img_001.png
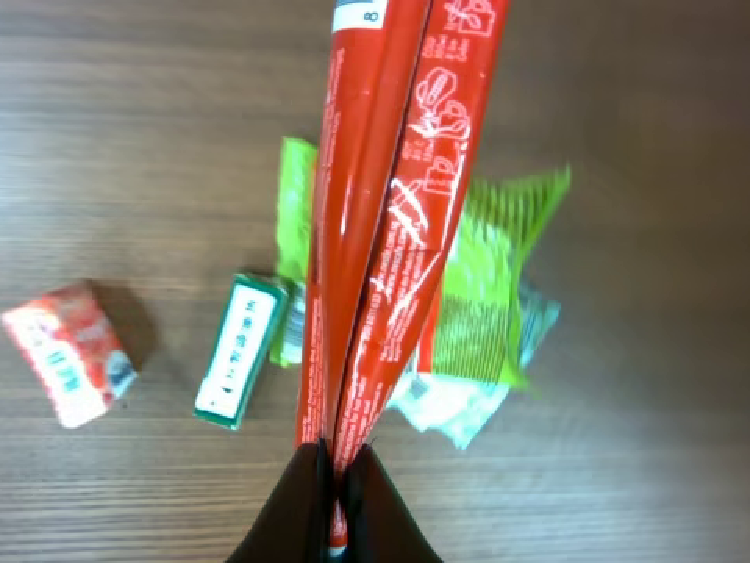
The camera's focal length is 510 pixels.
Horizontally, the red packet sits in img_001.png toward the left.
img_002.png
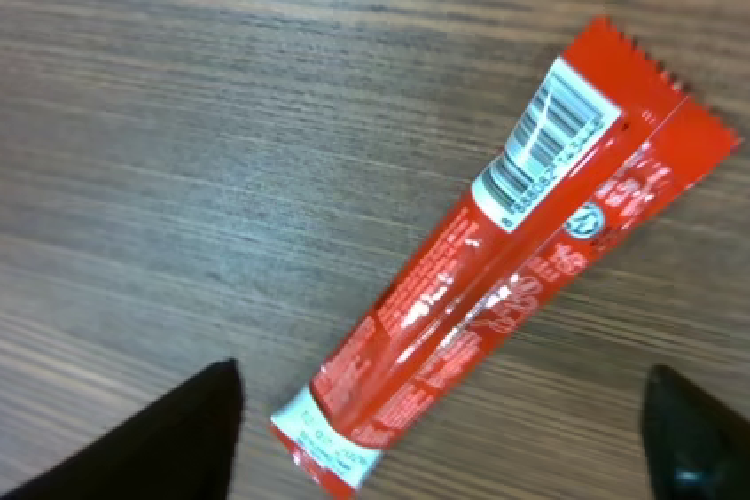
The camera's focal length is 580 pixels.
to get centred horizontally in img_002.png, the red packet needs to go left.
